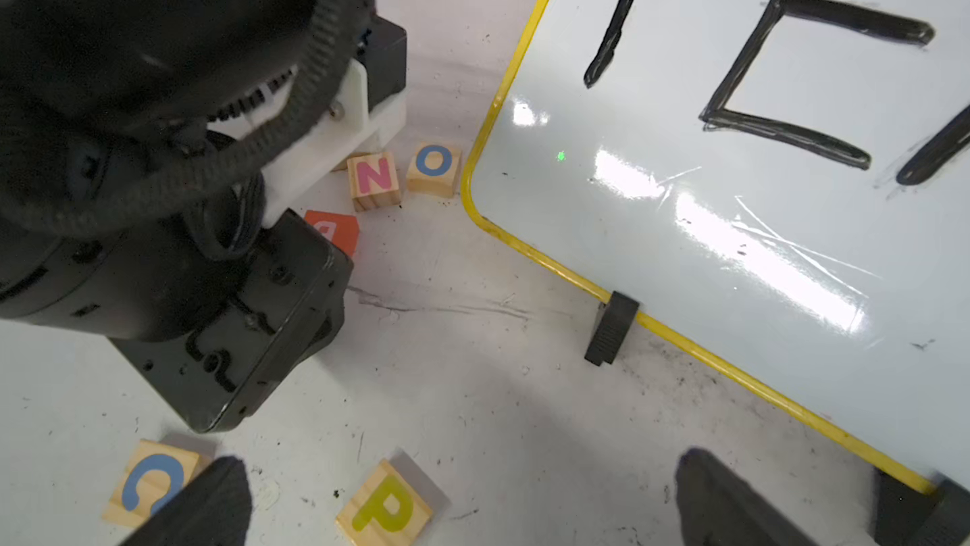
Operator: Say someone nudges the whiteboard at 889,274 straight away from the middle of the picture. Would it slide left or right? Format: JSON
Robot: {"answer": "right"}
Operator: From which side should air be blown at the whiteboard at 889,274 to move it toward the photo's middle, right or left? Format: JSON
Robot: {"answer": "right"}
